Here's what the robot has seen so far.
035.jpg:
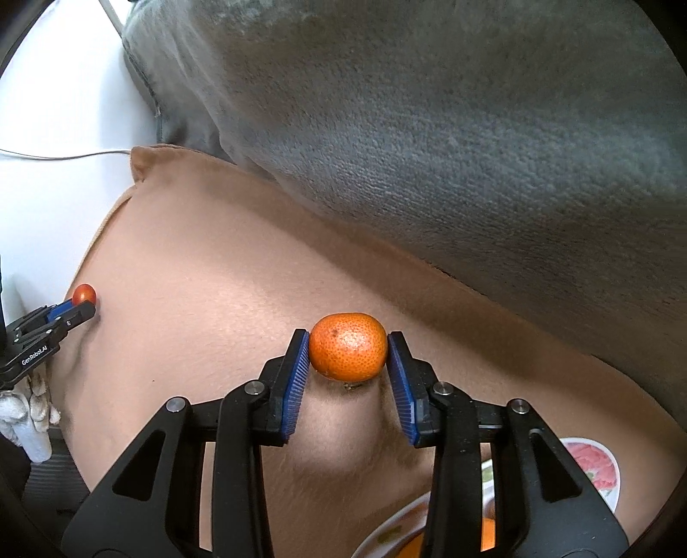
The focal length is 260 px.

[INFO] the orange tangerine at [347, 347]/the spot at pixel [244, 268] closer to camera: The orange tangerine at [347, 347]
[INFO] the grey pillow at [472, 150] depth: 5.9 cm
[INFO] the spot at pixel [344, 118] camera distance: 8.2 cm
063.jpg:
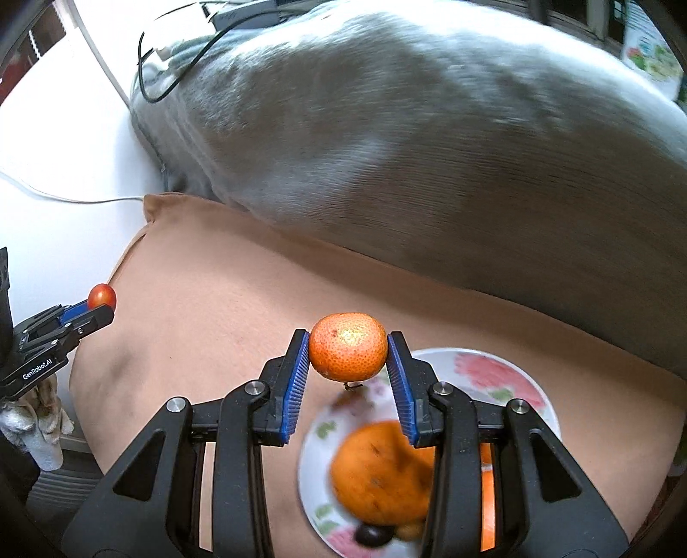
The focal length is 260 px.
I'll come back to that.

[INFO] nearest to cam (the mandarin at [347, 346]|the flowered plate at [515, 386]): The mandarin
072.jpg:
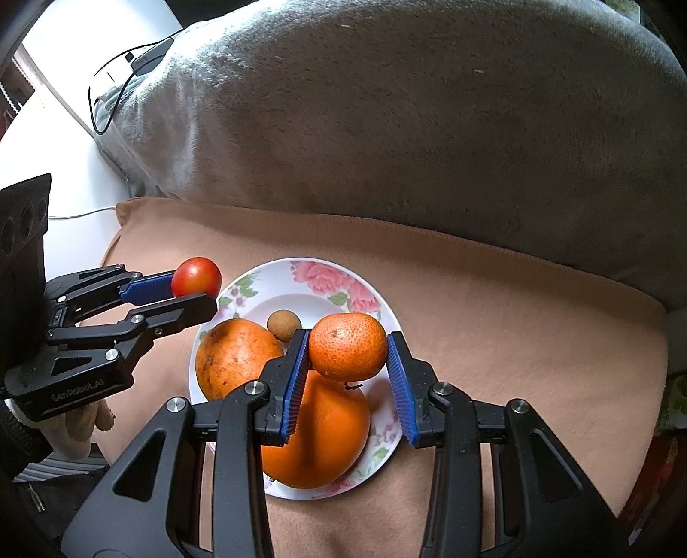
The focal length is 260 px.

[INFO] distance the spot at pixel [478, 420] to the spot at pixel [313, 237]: 19.4 cm
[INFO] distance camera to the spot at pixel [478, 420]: 6.4 cm
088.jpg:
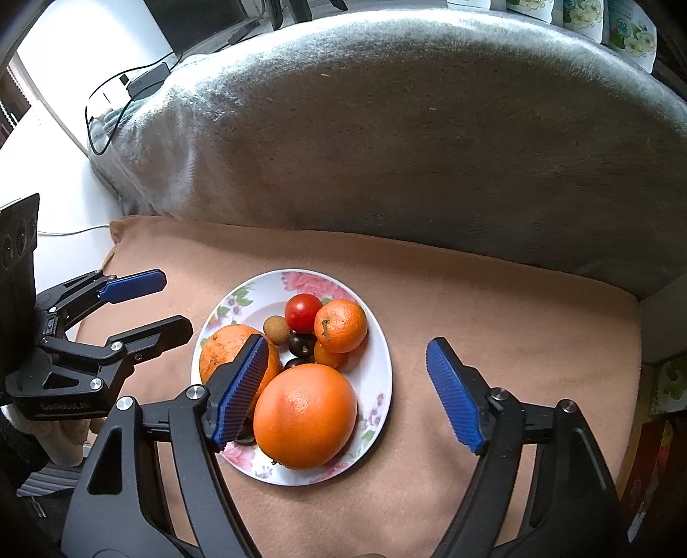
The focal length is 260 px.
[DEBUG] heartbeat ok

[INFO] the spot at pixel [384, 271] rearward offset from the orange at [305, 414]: 9.3 cm
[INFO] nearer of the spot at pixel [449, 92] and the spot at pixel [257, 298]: The spot at pixel [449, 92]
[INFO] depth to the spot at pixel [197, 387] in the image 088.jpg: 7.0 cm
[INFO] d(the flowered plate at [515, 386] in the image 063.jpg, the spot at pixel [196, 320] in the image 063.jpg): 29.6 cm
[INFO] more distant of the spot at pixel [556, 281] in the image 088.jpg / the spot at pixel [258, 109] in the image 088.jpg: The spot at pixel [556, 281] in the image 088.jpg
